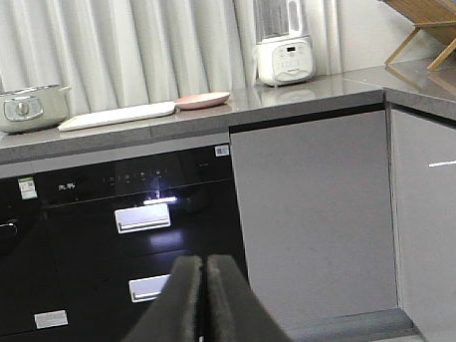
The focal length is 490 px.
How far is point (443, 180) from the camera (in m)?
1.17
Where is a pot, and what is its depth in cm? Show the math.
Location: (33, 109)
Edge pixels: (24, 89), (31, 129)
Size in pixels = √((31 - 24)² + (129 - 89)²) = 41 px
Actual size ≈ 13.3 cm
Depth = focal length · actual size / size in pixels = 490 · 13.3 / 41 = 159.0 cm
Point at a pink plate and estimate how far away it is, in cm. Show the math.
Location: (203, 100)
Edge pixels: (177, 104), (228, 97)
Size in pixels = √((228 - 177)² + (104 - 97)²) = 51 px
Actual size ≈ 16.9 cm
Depth = focal length · actual size / size in pixels = 490 · 16.9 / 51 = 162.4 cm
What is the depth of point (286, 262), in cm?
157.1
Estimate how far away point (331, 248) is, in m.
1.56
